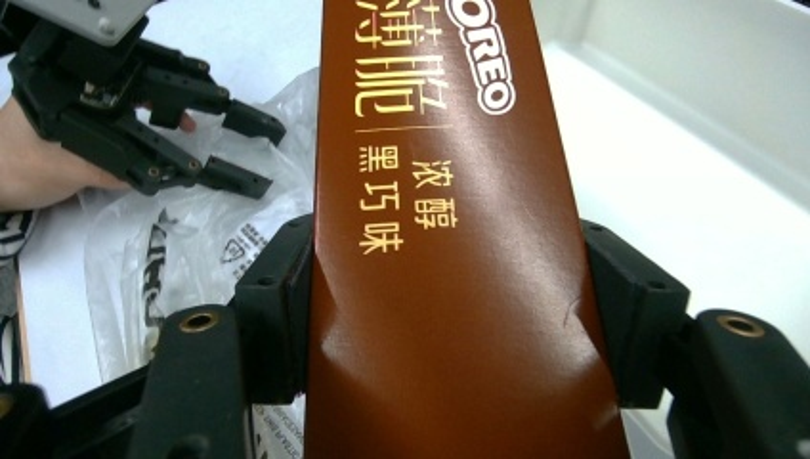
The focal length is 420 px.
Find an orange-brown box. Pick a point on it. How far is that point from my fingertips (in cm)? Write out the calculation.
Where the fingertips would meet: pixel (437, 253), depth ≈ 11.2 cm
Orange-brown box: pixel (459, 370), depth ≈ 7.5 cm
Ahead = object depth - fingertip depth = 7.5 - 11.2 = -3.7 cm
Right of the fingertips ≈ 0.1 cm
Down from the fingertips ≈ 1.9 cm
Distance = sqrt(ahead^2 + right^2 + down^2) = sqrt((-3.7)^2 + 0.1^2 + 1.9^2) = 4.2 cm
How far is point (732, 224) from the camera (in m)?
0.246
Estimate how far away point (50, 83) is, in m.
0.209
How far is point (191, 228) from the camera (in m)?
0.253
